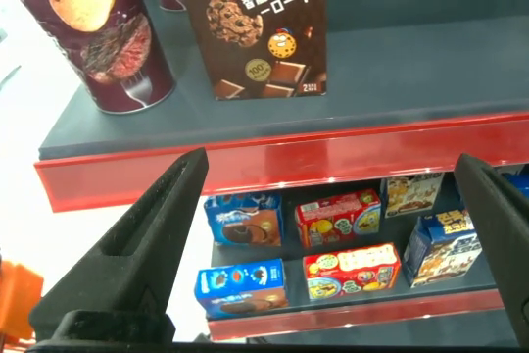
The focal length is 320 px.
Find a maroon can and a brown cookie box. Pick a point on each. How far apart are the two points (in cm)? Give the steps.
Maroon can: pixel (102, 32), depth ≈ 20.6 cm
Brown cookie box: pixel (261, 35), depth ≈ 21.2 cm
Difference in the image plane ≈ 10.3 cm
Depth difference = 21.2 - 20.6 = 0.6 cm
Distance = sqrt(difference in the image plane^2 + depth difference^2) = sqrt(10.3^2 + 0.6^2) = 10.3 cm
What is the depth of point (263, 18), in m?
0.203
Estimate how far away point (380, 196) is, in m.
0.611
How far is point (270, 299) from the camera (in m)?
0.490
